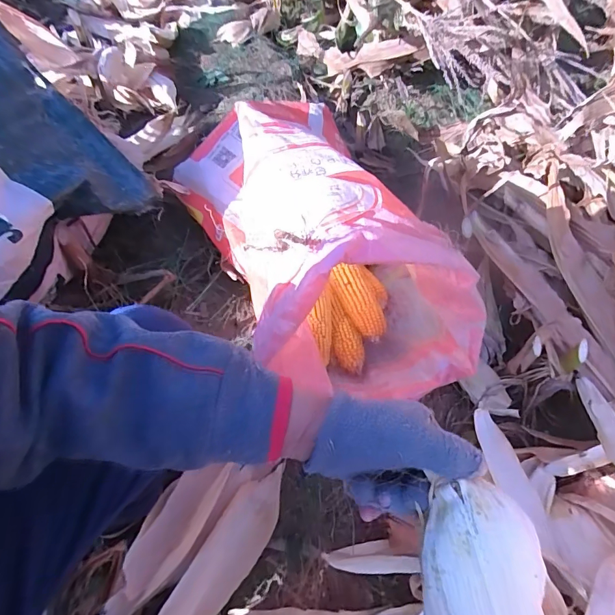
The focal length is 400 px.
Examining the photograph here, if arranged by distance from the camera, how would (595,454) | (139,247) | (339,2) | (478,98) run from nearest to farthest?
(595,454) < (139,247) < (478,98) < (339,2)

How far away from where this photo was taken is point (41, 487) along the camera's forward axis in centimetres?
33.5

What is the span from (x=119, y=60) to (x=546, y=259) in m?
1.43

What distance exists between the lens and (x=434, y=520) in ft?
0.85

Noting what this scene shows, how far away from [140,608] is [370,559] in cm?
32.0

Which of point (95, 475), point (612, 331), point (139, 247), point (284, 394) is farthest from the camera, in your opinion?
point (139, 247)

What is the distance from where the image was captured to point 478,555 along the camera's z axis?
23.9 centimetres

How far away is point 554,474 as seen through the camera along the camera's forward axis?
0.60 m

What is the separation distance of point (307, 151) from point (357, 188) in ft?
0.51

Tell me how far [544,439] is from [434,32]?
2.619 feet

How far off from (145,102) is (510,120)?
109.6 centimetres

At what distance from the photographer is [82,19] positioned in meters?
1.54

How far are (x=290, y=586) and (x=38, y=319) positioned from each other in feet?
1.66

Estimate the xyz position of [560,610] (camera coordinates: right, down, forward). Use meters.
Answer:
(0.185, 0.220, 0.291)

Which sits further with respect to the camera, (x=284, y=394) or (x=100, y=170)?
(x=100, y=170)

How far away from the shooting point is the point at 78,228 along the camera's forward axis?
2.640ft

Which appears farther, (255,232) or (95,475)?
(255,232)

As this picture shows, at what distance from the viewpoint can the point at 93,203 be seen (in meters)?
0.74

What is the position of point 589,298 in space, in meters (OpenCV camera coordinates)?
(0.526, -0.018, 0.718)

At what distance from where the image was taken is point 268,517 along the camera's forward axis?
2.133ft

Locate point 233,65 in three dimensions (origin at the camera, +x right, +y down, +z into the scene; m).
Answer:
(-0.267, -0.880, 1.461)

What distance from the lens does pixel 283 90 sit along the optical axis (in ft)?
4.30

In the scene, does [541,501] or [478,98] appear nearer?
[541,501]
